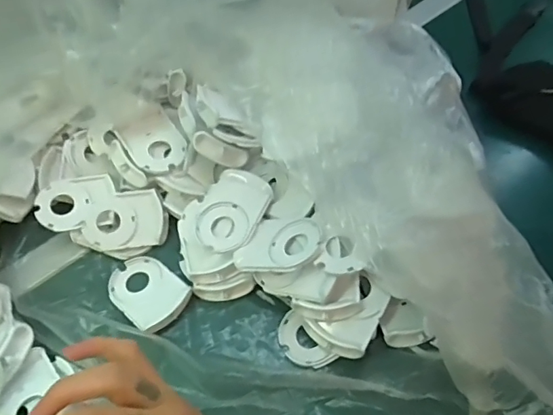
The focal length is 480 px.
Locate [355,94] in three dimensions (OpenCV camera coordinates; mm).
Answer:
(70, -100, 421)

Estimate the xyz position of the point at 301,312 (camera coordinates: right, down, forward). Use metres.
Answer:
(0.022, 0.092, 0.425)

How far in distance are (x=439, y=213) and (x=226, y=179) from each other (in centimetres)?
20.5

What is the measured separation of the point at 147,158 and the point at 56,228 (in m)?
0.12

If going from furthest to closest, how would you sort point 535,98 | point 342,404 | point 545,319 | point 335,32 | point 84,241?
point 535,98 → point 84,241 → point 335,32 → point 342,404 → point 545,319

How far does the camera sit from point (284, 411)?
395 millimetres

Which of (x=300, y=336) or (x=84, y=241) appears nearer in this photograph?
(x=300, y=336)

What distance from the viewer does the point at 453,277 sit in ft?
1.24

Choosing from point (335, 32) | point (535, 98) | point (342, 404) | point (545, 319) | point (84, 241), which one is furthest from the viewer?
point (535, 98)

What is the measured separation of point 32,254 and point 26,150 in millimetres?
108

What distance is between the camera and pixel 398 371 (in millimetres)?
417

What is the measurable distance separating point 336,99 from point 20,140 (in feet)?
1.07

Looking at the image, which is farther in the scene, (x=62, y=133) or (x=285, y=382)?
(x=62, y=133)

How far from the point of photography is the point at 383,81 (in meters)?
0.43

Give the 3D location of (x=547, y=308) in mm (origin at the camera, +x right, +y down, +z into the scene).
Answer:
(200, 75, 360)

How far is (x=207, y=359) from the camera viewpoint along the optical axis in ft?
1.39

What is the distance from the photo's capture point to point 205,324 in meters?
0.45

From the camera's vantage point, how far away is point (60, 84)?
0.53 meters

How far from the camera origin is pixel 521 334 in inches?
14.40

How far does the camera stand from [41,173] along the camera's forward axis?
512 mm

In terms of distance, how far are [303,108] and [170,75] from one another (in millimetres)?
198

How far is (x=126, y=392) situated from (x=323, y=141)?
25.4 cm
